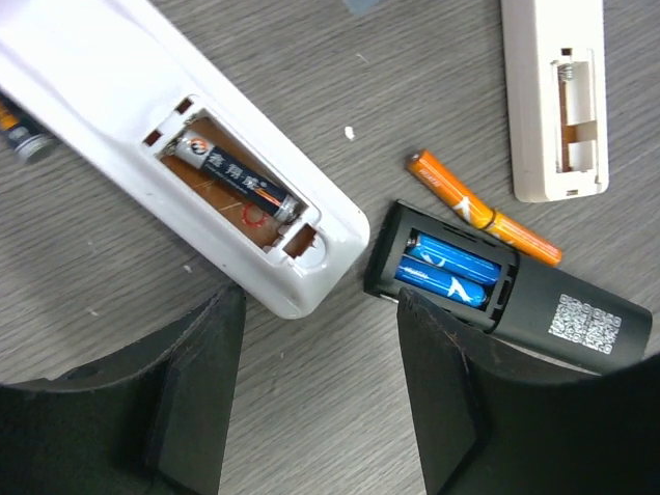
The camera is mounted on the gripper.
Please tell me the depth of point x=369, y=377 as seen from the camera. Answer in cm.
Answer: Roughly 17.3cm.
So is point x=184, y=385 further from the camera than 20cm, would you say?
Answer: no
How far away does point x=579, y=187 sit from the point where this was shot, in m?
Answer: I'd estimate 0.174m.
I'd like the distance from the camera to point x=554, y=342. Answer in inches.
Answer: That's 7.2in.
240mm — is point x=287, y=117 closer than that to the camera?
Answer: yes
